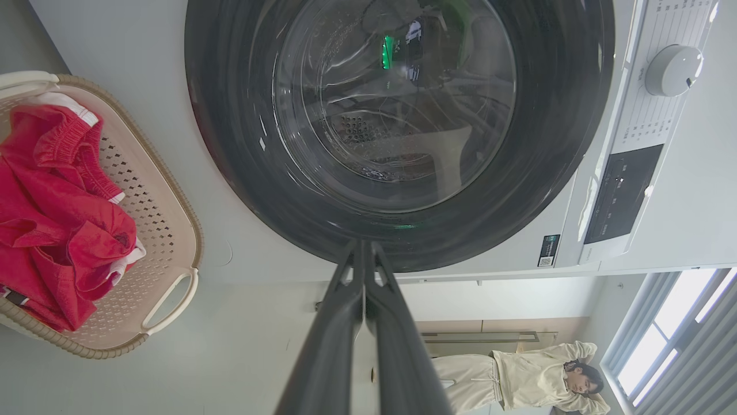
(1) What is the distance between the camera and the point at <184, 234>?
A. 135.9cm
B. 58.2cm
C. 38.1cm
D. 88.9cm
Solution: C
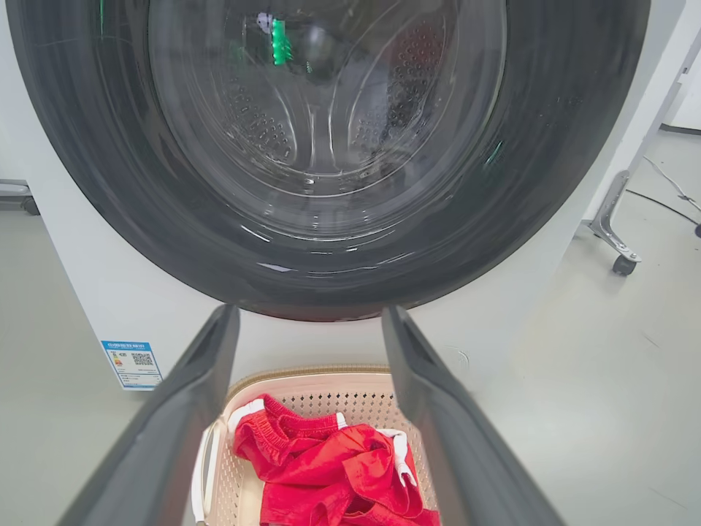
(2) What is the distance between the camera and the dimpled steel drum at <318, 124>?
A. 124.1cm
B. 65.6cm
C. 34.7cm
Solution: C
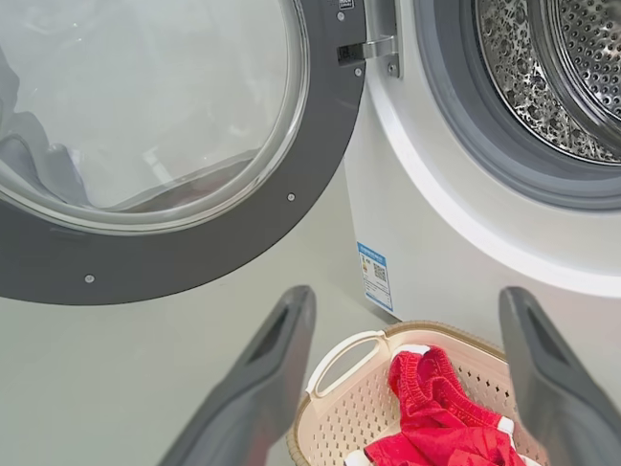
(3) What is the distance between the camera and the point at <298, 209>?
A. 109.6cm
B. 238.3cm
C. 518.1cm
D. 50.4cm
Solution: D
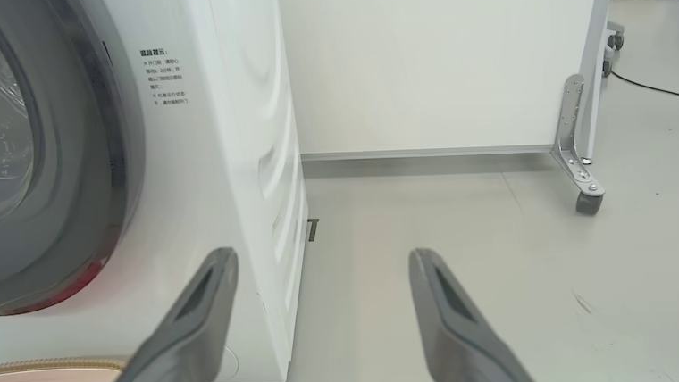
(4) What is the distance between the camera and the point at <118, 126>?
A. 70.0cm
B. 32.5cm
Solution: B
